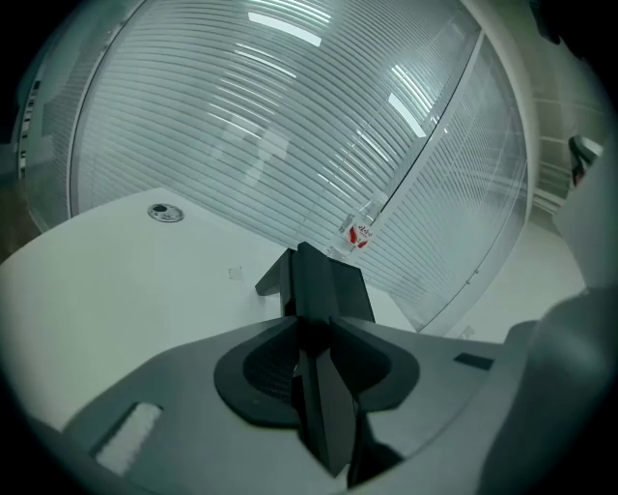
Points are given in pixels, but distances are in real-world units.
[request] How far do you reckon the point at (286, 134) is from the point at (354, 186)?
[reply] 21.1 cm
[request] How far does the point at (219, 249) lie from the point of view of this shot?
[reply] 24.4 cm
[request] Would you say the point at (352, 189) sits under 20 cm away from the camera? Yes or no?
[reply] no
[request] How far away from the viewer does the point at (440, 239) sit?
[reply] 49.4 cm
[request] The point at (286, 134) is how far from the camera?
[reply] 27.7 cm
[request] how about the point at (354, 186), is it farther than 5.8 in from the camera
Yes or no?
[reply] yes
